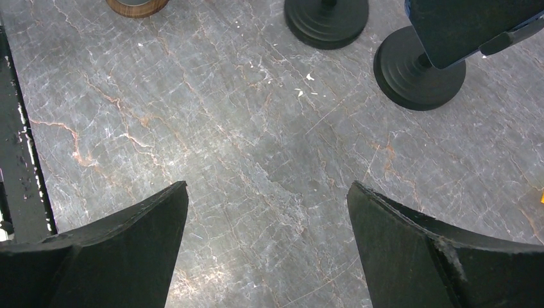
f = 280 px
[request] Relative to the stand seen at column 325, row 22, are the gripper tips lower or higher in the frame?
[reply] lower
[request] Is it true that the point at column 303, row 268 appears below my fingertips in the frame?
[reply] yes
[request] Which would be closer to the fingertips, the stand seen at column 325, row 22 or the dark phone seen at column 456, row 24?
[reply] dark phone
